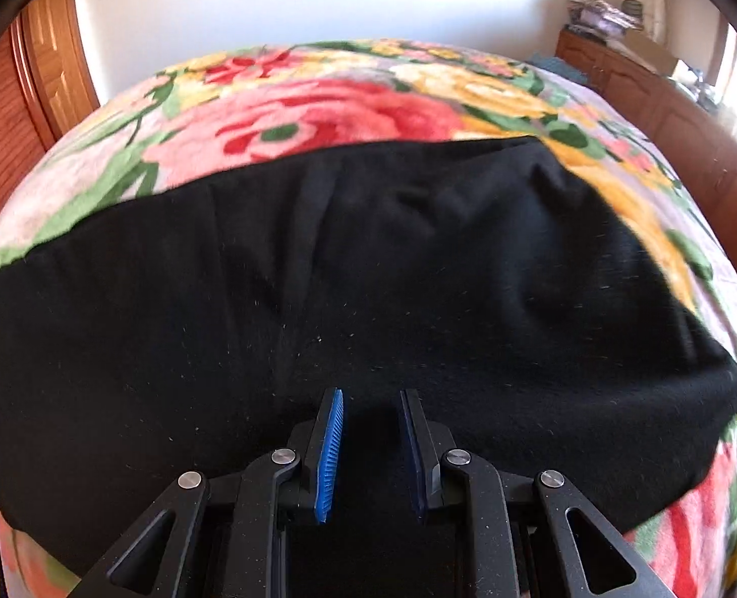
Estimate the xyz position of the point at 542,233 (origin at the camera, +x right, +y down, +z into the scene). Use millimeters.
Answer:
(100, -39, 159)

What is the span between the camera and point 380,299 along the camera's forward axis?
13.9 cm

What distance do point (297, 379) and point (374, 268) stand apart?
0.199 feet

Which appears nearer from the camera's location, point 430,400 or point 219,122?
point 430,400

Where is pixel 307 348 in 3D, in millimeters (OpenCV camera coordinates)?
(-26, 20, 129)

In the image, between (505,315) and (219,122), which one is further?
(219,122)

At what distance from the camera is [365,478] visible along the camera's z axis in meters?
0.10

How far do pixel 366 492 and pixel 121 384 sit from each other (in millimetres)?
125

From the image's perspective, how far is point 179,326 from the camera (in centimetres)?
13.0

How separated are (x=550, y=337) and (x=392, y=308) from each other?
0.252ft

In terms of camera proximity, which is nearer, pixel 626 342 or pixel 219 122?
pixel 626 342

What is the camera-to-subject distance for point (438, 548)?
3.34 inches

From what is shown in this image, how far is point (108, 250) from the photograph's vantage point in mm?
150

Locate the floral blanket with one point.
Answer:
(322,109)

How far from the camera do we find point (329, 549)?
0.09m

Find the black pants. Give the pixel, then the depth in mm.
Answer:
[373,280], 143 mm

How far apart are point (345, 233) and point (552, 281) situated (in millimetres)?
109

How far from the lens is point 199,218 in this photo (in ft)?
0.52

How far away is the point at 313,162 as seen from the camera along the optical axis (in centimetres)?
17.9
